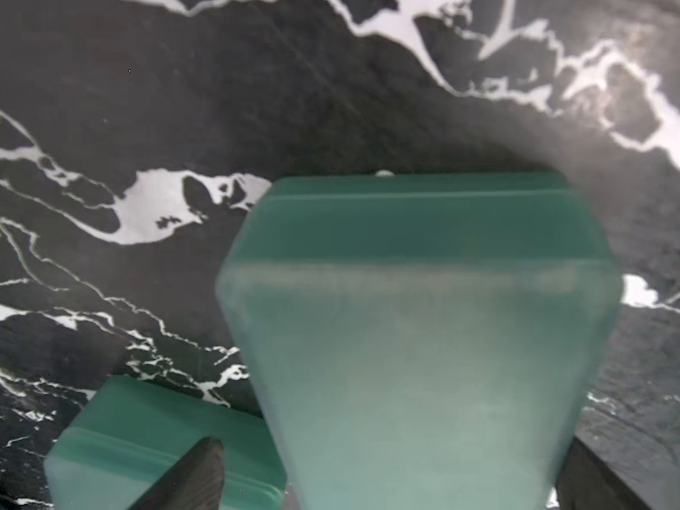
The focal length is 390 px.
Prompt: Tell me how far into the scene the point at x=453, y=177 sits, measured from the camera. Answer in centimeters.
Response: Looks like 7.2cm.

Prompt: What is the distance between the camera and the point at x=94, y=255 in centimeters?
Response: The camera is 11.1cm from the point at x=94, y=255.

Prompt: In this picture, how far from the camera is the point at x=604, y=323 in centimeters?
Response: Looks like 5.9cm.

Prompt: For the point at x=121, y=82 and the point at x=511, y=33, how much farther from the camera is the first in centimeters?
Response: The point at x=121, y=82 sits 2.0cm further back.

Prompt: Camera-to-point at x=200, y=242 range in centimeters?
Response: Somewhere near 10.1cm.

